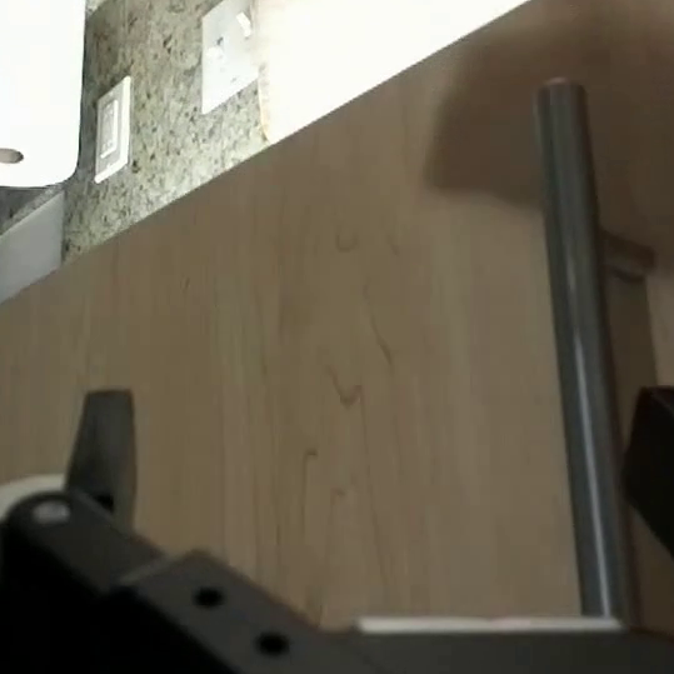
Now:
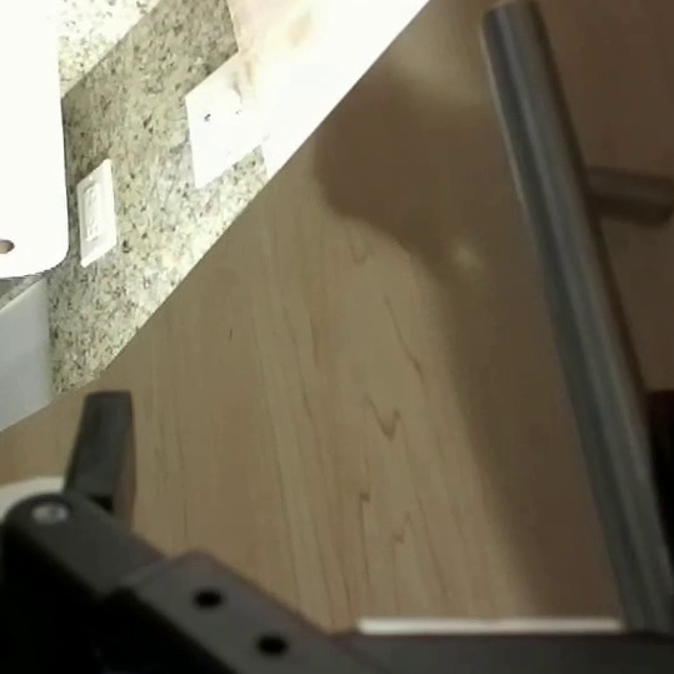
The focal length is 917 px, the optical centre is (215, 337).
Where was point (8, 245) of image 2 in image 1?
[17, 156]
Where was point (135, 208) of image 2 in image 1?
[147, 128]
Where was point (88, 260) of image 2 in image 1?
[101, 177]
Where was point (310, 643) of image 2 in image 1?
on the gripper
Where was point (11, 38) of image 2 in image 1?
out of view
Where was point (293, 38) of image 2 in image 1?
out of view
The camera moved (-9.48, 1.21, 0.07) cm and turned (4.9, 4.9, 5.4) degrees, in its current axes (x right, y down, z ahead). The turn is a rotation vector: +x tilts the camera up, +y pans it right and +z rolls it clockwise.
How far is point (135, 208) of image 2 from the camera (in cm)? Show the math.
Same point in image 1: (147, 128)
Lens distortion: small
With the camera's turn undone = (147, 128) rotated by (-4.9, -4.9, -5.4) degrees = (53, 218)
Disparity in x = 53 - 135 = -82 px
Pixels from centre = 53 - 215 = -162 px
Depth = (focal length * move right - pixels from centre * move ahead) / disparity = (917 * (-9.48) - (-162) * 0.07) / (-82) = (-8693.16 - (-11.34)) / (-82) = -8681.82 / (-82) = 105.9 cm
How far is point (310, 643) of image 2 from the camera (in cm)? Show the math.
Same point in image 1: it moves with the camera, so can't triangulate
Depth by eye ≈ 8.6 cm
